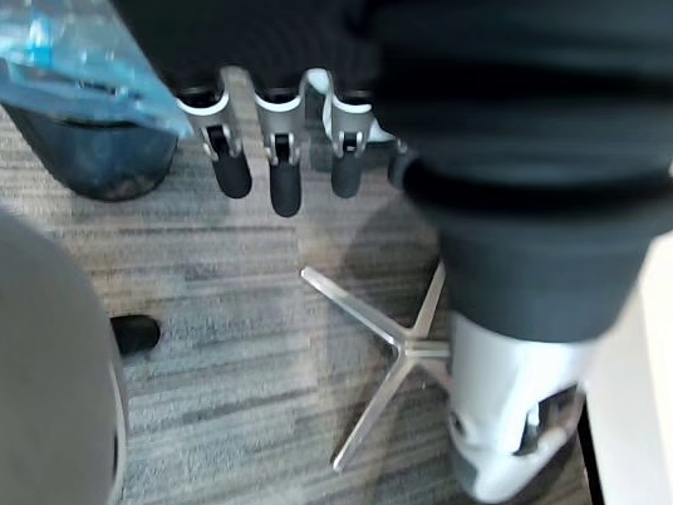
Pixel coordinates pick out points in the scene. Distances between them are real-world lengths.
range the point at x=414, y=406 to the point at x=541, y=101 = 717 mm
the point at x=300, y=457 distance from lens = 580 mm
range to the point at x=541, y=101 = 46 mm
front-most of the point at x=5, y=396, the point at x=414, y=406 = The point at x=5, y=396
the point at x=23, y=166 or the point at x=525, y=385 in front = The point at x=525, y=385
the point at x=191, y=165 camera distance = 607 mm
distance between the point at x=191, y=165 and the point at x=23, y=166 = 215 mm
